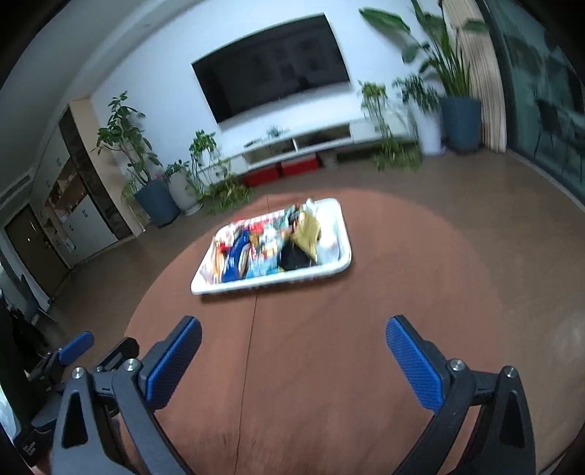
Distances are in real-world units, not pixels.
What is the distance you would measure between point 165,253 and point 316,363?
2028 millimetres

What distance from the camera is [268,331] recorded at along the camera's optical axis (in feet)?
0.947

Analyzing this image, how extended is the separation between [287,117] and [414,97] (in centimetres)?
123.5

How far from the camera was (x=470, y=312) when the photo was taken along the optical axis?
19.8 centimetres

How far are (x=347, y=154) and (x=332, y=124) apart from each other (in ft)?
1.345

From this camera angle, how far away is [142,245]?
2.286 meters

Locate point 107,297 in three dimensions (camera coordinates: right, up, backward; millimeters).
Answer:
(-1923, -459, -1685)

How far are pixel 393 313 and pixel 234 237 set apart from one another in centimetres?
28.5

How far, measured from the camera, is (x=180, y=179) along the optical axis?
2.073m

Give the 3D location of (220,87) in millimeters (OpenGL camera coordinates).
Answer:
(-730, 1658, -1695)

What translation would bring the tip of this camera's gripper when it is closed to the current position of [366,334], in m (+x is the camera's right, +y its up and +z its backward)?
(0.084, -0.059, -0.110)

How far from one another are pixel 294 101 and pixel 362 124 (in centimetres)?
71.7

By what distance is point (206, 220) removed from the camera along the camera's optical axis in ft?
6.724

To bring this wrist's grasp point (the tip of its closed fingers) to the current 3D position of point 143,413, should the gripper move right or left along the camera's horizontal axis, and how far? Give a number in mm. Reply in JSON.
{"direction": "left", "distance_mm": 45}

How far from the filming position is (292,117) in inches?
74.78

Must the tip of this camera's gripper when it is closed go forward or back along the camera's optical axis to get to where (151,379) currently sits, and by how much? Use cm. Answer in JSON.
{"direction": "back", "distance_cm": 7.1}

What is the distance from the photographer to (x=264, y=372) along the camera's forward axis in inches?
9.50

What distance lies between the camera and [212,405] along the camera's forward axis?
0.219 m

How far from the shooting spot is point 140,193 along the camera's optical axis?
209.7 cm

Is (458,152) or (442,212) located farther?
(458,152)

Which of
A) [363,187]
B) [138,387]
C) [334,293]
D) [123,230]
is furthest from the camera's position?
[123,230]

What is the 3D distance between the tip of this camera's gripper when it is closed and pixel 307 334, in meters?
0.153

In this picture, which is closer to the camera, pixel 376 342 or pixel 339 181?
pixel 376 342

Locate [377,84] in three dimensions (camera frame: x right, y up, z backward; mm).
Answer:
(755, 1513, -1488)

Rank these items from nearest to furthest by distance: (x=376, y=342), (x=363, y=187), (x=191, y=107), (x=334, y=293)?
(x=376, y=342), (x=334, y=293), (x=363, y=187), (x=191, y=107)

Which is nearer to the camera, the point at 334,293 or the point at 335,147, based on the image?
the point at 334,293

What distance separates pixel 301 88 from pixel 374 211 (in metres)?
1.945
